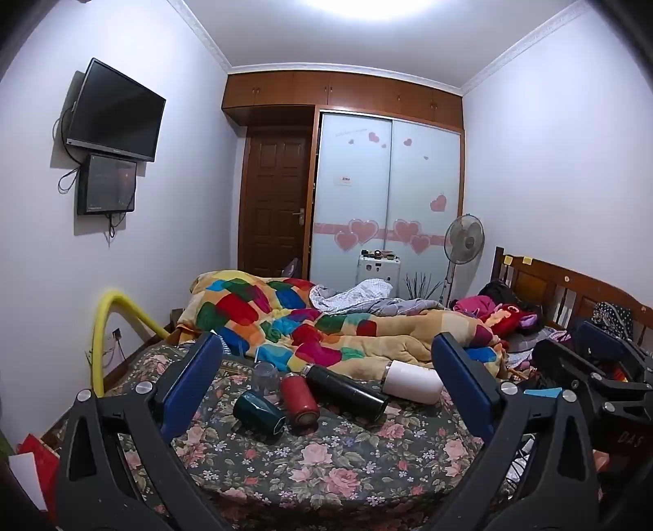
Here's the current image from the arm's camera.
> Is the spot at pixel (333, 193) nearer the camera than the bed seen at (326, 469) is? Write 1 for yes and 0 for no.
0
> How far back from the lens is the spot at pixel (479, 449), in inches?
13.0 inches or so.
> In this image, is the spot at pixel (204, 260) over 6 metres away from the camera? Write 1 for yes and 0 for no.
0
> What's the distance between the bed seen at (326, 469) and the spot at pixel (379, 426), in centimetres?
Roughly 15.3 centimetres in a straight line.
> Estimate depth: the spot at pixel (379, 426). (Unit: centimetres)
It's roughly 43.5 centimetres from the lens.
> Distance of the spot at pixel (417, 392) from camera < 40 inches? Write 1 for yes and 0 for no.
1
